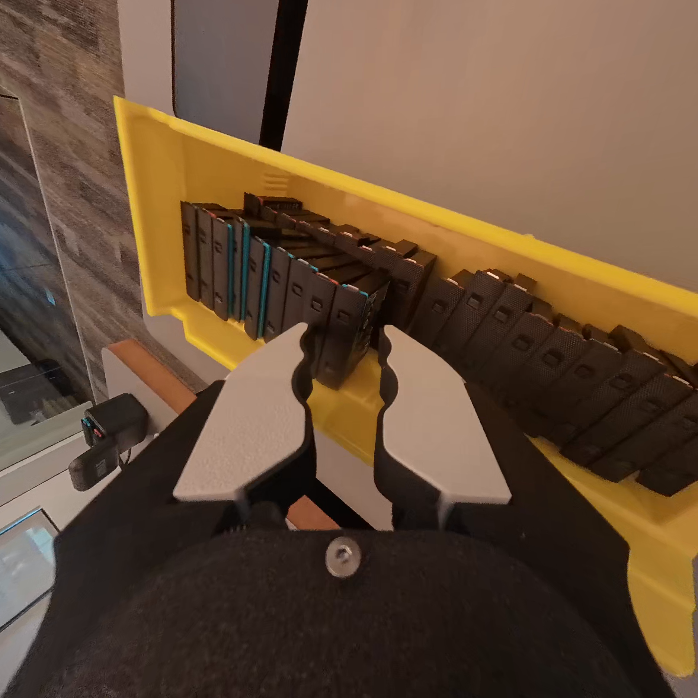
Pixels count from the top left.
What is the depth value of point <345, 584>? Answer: 46 mm
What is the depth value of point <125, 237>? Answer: 1652 mm
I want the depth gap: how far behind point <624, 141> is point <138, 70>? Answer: 118 mm
